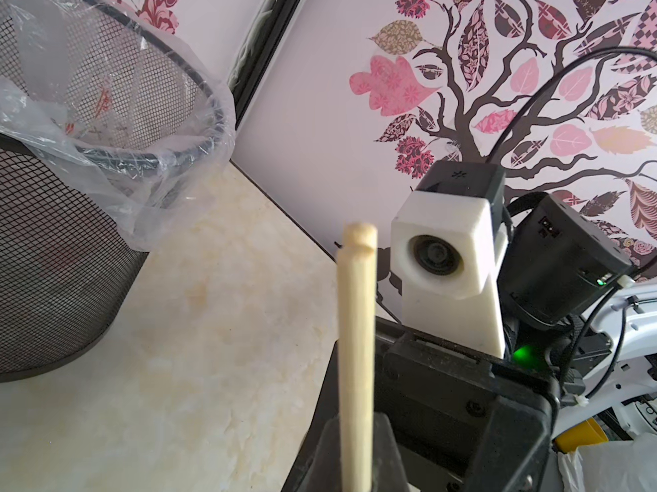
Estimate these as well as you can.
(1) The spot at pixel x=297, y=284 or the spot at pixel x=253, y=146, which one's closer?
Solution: The spot at pixel x=297, y=284
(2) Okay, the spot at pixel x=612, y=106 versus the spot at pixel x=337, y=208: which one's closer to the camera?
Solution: The spot at pixel x=612, y=106
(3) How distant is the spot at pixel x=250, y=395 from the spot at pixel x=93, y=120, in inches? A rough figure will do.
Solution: About 14 inches
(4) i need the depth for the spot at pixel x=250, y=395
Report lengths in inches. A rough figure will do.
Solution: About 18 inches
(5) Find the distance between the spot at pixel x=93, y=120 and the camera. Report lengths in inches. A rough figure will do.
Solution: About 14 inches
